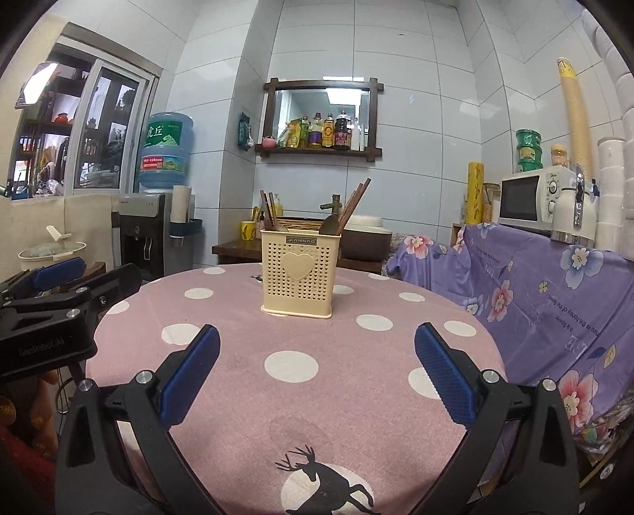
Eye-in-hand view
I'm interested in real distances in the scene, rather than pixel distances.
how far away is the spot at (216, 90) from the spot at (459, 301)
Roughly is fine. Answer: 1.60 meters
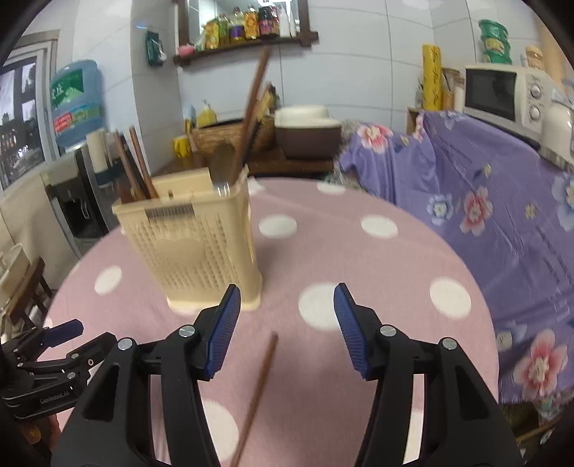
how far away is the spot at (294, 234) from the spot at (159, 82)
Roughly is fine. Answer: 1.06 meters
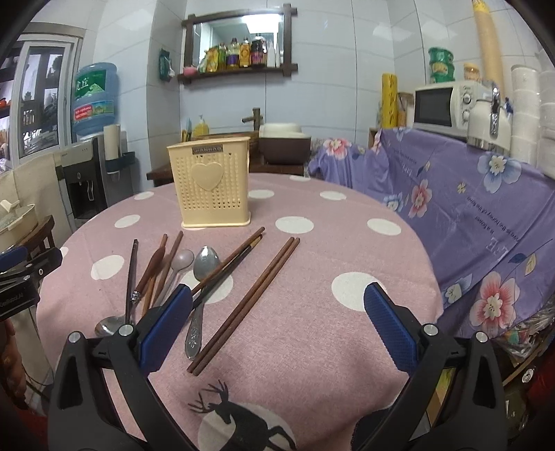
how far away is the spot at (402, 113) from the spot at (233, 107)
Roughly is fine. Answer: 1.04 meters
